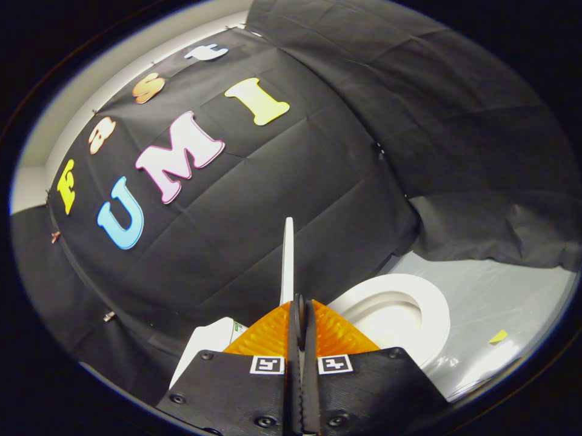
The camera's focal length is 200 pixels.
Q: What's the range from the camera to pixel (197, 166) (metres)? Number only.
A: 0.674
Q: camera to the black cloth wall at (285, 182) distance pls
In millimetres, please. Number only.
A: 708
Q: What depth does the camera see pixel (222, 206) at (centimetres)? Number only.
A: 69.6
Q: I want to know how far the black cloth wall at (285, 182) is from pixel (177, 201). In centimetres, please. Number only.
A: 42.7
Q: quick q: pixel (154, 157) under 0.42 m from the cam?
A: nope
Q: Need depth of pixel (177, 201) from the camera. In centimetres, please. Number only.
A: 68.1
